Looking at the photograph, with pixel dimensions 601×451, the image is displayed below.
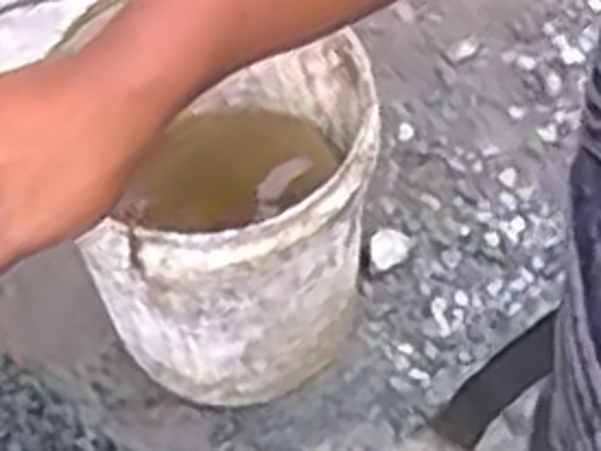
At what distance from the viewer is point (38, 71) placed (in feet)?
1.797

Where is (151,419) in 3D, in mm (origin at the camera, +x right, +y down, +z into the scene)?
(-157, 207, 1445)

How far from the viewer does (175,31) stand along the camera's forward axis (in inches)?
20.88

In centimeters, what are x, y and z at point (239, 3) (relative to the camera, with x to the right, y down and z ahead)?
(-2.3, -8.6, 52.5)

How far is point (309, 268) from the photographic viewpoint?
1231 millimetres

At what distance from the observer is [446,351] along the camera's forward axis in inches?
56.56

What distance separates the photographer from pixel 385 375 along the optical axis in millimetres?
1413

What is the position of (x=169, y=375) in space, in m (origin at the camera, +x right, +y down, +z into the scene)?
(-0.132, 0.153, 1.382)

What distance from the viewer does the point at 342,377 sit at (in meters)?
1.422

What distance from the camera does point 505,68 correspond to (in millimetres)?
1621

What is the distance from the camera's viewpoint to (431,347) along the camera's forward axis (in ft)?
4.726

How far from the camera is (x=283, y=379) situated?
1363mm

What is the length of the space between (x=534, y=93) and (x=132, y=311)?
0.625 metres
